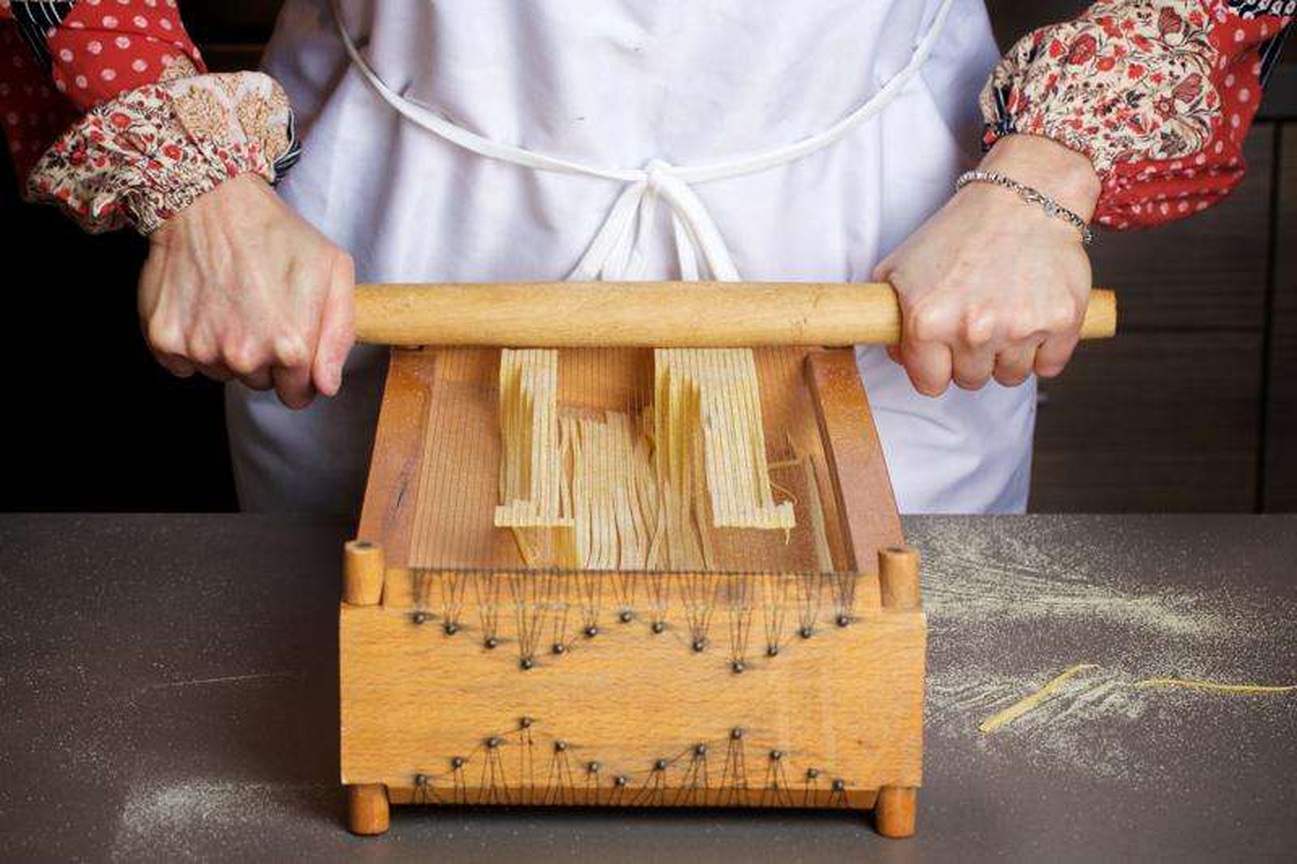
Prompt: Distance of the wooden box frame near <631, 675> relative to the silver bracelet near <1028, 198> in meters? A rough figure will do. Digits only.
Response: 0.35

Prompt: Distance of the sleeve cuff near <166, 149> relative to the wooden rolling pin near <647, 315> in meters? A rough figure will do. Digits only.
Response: 0.23

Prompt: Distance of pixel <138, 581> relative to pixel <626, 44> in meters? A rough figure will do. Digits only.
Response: 0.33

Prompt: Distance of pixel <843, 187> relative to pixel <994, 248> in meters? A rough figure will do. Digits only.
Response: 0.15

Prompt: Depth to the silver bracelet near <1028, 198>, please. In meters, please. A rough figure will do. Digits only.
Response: 1.13

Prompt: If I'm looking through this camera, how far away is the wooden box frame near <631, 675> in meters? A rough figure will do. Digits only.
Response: 0.89

